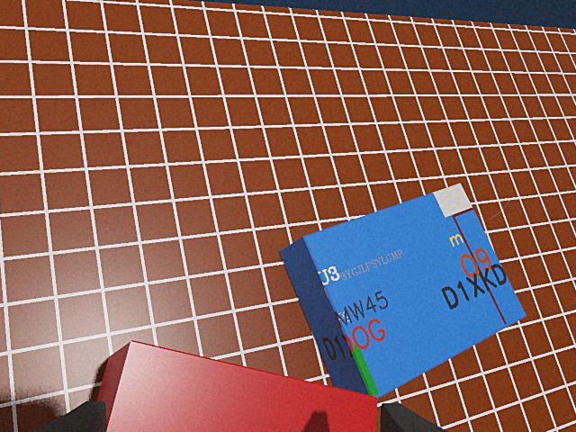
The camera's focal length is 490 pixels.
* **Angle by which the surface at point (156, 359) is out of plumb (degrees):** 90°
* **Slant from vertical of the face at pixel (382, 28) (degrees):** 90°
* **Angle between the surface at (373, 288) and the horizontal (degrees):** 0°
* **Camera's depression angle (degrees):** 59°
